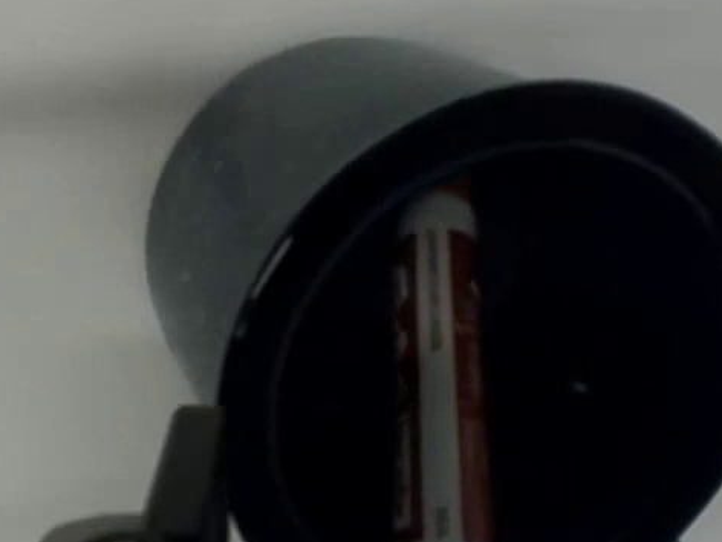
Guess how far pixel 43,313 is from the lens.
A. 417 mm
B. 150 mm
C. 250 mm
C
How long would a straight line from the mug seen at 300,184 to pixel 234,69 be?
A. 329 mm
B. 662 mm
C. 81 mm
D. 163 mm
C
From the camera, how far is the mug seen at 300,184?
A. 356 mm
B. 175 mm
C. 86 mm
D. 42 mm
B
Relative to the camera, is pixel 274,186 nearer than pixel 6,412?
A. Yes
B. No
A
